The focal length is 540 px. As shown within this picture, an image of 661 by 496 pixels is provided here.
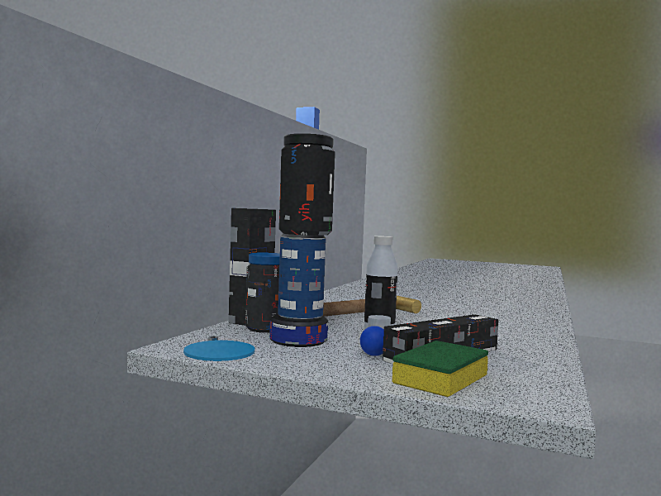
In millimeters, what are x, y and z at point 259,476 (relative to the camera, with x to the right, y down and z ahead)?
(-230, 736, 1743)

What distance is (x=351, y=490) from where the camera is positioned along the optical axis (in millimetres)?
1954

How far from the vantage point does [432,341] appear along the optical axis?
69.7 centimetres

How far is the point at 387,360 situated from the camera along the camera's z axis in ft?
2.282

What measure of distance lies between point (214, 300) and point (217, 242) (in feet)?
0.509

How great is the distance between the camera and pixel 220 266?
4.805ft

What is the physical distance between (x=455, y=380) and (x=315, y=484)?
1.594 metres

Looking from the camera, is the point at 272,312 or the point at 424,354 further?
the point at 272,312

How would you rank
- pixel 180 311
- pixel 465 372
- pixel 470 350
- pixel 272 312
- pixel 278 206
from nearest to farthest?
pixel 465 372, pixel 470 350, pixel 272 312, pixel 180 311, pixel 278 206

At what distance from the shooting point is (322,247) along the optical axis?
0.772 m

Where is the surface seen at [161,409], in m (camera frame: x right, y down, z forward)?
(-0.397, 0.380, 1.272)

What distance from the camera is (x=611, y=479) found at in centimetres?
211.0

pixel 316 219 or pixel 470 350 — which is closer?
pixel 470 350

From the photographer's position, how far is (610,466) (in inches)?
87.55

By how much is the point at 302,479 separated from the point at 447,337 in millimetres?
1530

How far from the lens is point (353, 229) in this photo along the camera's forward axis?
2.438m

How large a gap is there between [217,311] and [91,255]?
18.63 inches
